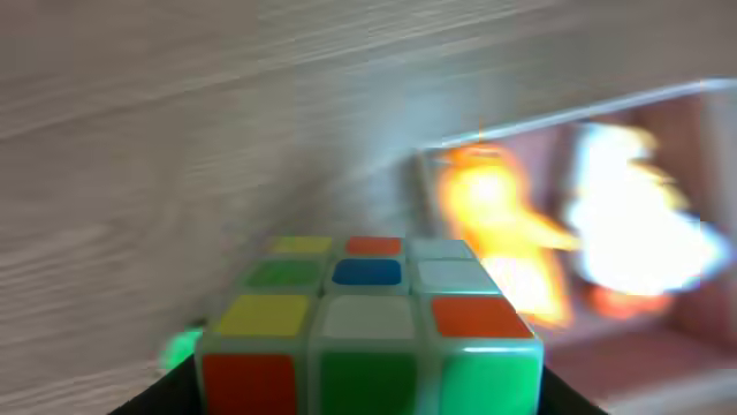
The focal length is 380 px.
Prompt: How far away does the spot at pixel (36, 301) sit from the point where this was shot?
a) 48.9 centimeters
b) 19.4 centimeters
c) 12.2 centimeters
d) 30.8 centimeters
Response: d

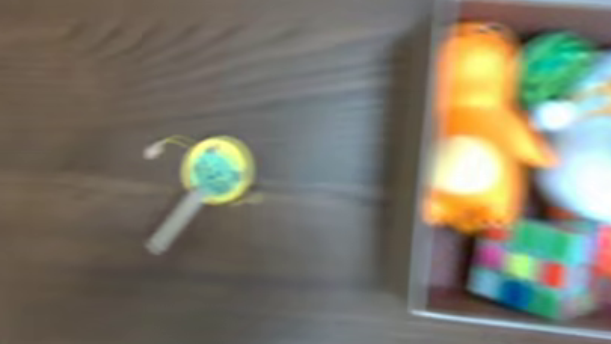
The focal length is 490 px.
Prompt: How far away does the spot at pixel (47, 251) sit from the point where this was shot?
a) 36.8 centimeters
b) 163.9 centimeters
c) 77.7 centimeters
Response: a

